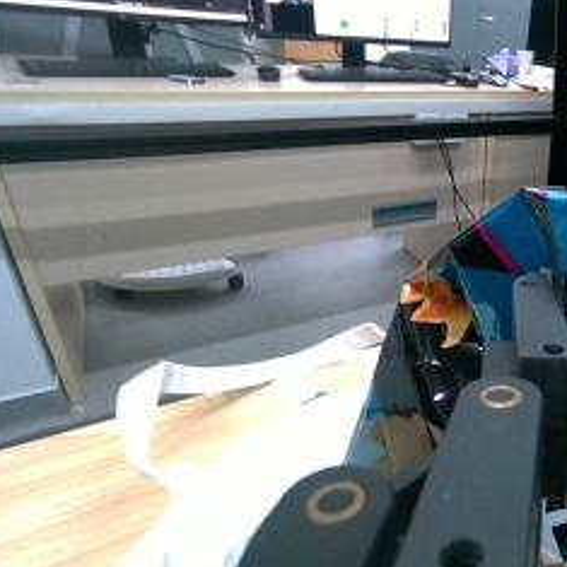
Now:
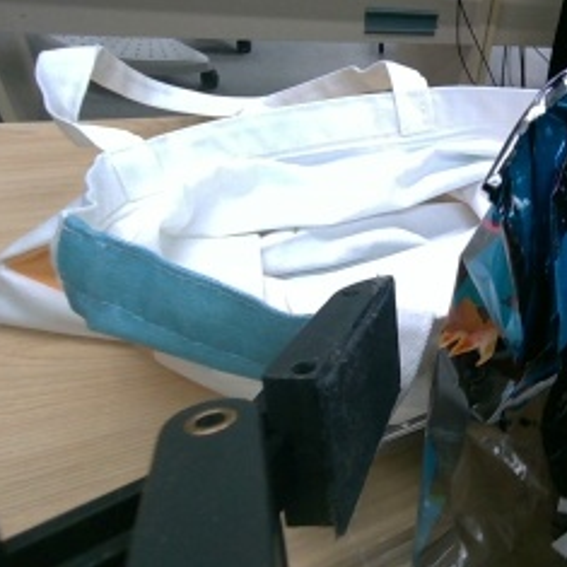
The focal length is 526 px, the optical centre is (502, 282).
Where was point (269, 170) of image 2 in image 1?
[308, 456]
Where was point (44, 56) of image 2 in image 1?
[122, 396]
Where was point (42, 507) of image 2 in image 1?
out of view
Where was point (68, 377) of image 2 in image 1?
out of view
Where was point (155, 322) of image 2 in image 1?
out of view
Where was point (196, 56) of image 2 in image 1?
[224, 264]
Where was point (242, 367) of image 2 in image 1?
out of view
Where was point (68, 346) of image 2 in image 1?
out of view
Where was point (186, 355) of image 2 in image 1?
out of view
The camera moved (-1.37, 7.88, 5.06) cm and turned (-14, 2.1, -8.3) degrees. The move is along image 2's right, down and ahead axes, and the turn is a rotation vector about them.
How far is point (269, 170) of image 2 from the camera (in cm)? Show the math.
Same point in image 1: (308, 456)
Lens distortion: small
With the camera's turn undone = (308, 456) rotated by (14, -2.1, 8.3) degrees = (281, 294)
Parallax in y = 294 - 170 = 124 px
Pixels from centre = 294 - 282 = 12 px
Depth = (focal length × move down - pixels from centre × move ahead) / parallax = (526 × 7.88 - 12 × 5.06) / 124 = (4144.88 - 60.72) / 124 = 4084.16 / 124 = 32.9 cm
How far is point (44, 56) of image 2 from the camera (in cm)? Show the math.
Same point in image 1: (122, 396)
Lens distortion: small
With the camera's turn undone = (122, 396) rotated by (14, -2.1, 8.3) degrees = (92, 209)
Parallax in y = 209 - 56 = 153 px
Pixels from centre = 209 - 282 = -73 px
Depth = (focal length × move down - pixels from centre × move ahead) / parallax = (526 × 7.88 - (-73) × 5.06) / 153 = (4144.88 - (-369.38)) / 153 = 4514.26 / 153 = 29.5 cm
